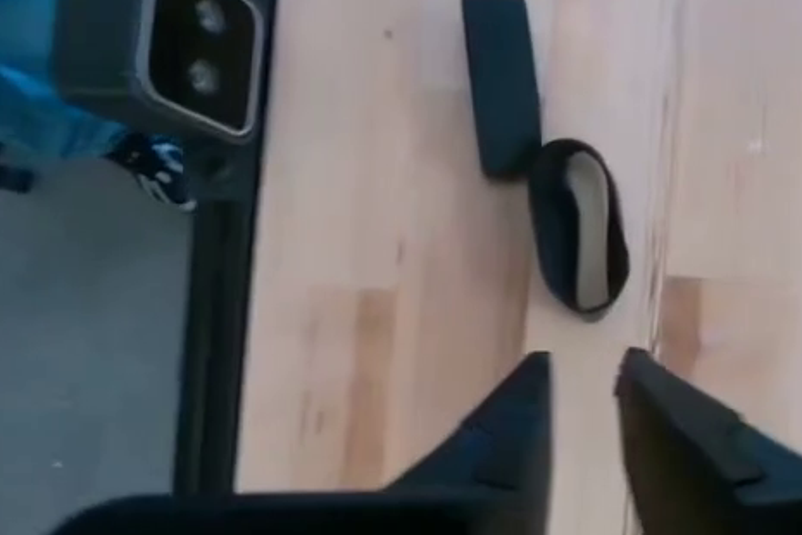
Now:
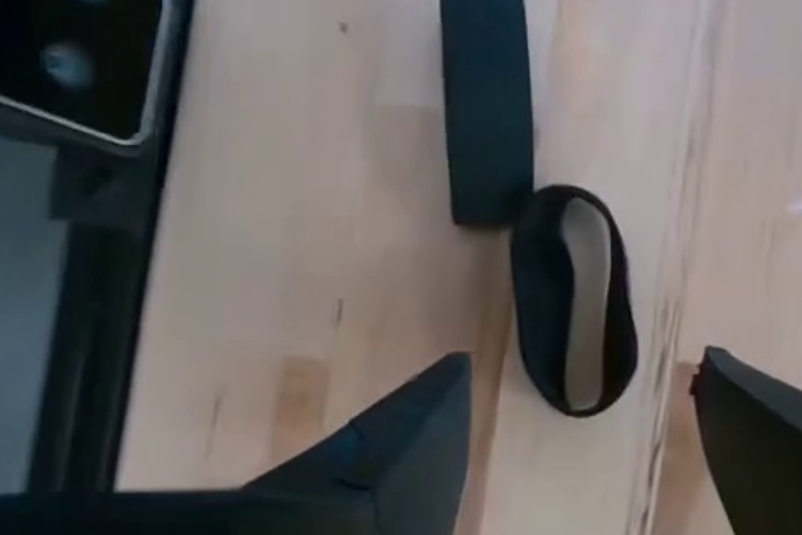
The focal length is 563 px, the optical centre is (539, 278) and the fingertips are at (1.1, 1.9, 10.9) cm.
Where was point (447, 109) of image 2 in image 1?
[473, 91]
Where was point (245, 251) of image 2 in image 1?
[325, 211]
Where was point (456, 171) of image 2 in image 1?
[481, 139]
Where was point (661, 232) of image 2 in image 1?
[646, 171]
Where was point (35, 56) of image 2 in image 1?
[184, 73]
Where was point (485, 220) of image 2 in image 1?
[505, 175]
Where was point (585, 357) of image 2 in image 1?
[592, 273]
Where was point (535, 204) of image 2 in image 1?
[544, 159]
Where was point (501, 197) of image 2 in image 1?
[516, 158]
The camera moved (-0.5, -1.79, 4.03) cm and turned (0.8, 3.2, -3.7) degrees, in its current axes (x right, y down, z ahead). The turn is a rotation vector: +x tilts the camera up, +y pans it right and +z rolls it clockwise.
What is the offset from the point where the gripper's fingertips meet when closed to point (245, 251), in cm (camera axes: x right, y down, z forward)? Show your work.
In image 1: (325, 211)
Lens distortion: small
Without the rotation = (325, 211) rotated by (-0.8, -3.2, 3.7) degrees = (293, 203)
Disparity in x = 293 - 245 = 48 px
Pixels from centre = 293 - 539 = -246 px
Depth = (focal length · move right - pixels from centre · move ahead) / disparity = (563 · (-0.5) - (-246) · 4.03) / 48 = (-281.5 - (-991.38)) / 48 = 709.88 / 48 = 14.8 cm
Right of the camera = (x - centre x) · depth / focal length = (245 - 539) · 14.8 / 563 = -7.7 cm
Down from the camera = (y - centre y) · depth / focal length = (251 - 278) · 14.8 / 563 = -0.7 cm
Offset = (right, down, depth) - fingertips = (-7.7, -0.7, 14.8) - (1.1, 1.9, 10.9) = (-8.8, -2.6, 3.9) cm
If I closed now, would that point be between the fingertips? no
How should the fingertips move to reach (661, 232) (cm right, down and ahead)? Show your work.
In image 1: (646, 171)
Lens distortion: small
Without the rotation = (646, 171) rotated by (-0.8, -3.2, 3.7) degrees = (620, 186)
Disparity in y = 186 - 232 = -46 px
Pixels from centre = 186 - 278 = -92 px
Depth = (focal length · move down - pixels from centre · move ahead) / disparity = (563 · (-1.79) - (-92) · 4.03) / (-46) = (-1007.77 - (-370.76)) / (-46) = -637.01 / (-46) = 13.8 cm
Right of the camera = (x - centre x) · depth / focal length = (661 - 539) · 13.8 / 563 = 3.0 cm
Down from the camera = (y - centre y) · depth / focal length = (232 - 278) · 13.8 / 563 = -1.1 cm
Offset = (right, down, depth) - fingertips = (3.0, -1.1, 13.8) - (1.1, 1.9, 10.9) = (1.9, -3.0, 2.9) cm
If I closed now, would that point be between the fingertips? no
